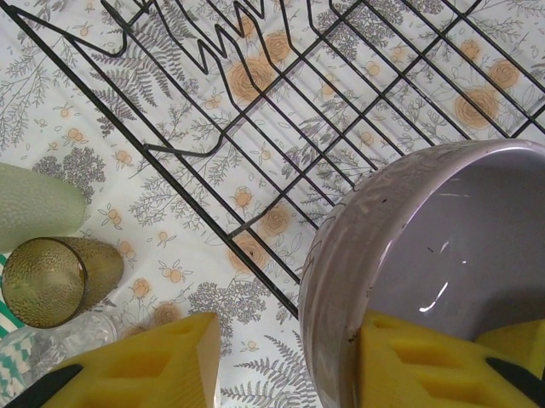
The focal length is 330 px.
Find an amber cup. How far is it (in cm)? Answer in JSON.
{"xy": [54, 276], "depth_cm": 26.3}
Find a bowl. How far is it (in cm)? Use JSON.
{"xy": [443, 222], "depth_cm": 14.2}
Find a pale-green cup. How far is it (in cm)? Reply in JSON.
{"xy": [33, 204], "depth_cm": 26.2}
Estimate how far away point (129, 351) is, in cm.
7.1
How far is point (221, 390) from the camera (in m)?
0.329
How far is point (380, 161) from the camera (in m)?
0.322
